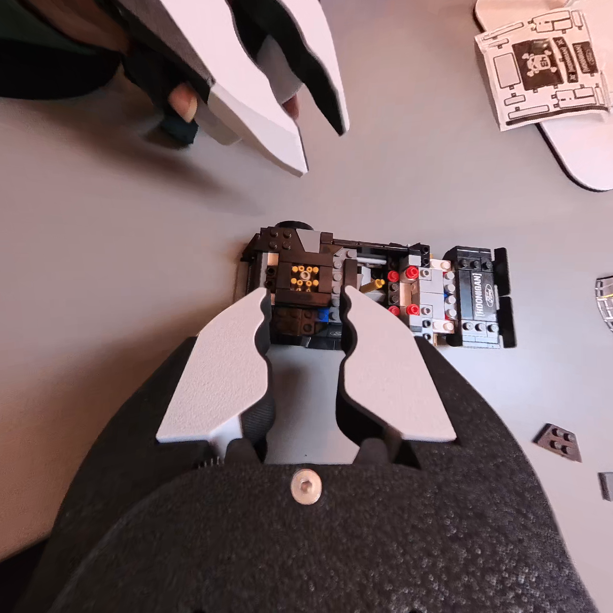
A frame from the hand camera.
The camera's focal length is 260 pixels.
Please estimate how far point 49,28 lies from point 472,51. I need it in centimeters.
32.6 centimeters

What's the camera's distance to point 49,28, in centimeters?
14.9 centimeters

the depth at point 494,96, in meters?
0.226 meters

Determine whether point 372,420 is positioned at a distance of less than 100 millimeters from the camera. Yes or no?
yes

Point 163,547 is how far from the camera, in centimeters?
4.2 centimeters

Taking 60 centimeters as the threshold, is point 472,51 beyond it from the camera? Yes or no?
no

